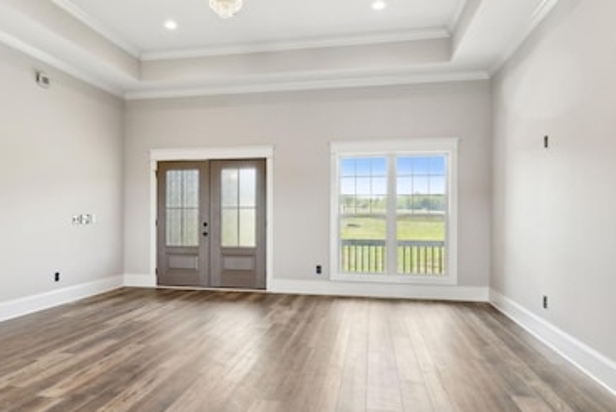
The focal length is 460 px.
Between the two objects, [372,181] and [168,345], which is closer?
[168,345]

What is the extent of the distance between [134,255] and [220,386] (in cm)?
489

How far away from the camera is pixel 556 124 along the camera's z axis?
4.28 meters

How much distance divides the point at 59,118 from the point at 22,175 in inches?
40.6

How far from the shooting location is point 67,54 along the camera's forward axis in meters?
5.54

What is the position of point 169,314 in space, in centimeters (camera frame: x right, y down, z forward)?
(-168, 131, 539)

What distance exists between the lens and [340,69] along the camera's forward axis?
250 inches

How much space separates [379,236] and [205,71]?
3509 millimetres

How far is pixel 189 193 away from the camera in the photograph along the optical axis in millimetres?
7357

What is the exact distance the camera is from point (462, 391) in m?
3.16

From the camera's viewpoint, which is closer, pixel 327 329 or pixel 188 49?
pixel 327 329

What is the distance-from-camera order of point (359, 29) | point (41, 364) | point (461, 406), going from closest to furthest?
point (461, 406) → point (41, 364) → point (359, 29)

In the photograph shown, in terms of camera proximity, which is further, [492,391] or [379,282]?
[379,282]

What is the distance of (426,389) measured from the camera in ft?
10.4

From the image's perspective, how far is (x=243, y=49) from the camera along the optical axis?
21.3ft

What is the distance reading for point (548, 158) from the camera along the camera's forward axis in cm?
444

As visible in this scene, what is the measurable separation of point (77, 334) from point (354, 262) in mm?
3938

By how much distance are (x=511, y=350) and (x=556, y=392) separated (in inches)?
39.0

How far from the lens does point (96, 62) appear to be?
584cm

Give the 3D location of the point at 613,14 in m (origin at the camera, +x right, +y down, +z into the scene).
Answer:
(2.08, -1.31, 3.37)

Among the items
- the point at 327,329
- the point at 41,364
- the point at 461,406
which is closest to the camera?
the point at 461,406

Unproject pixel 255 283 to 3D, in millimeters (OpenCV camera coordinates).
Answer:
(-850, 1238, 7136)

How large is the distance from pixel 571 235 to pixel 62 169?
587 centimetres
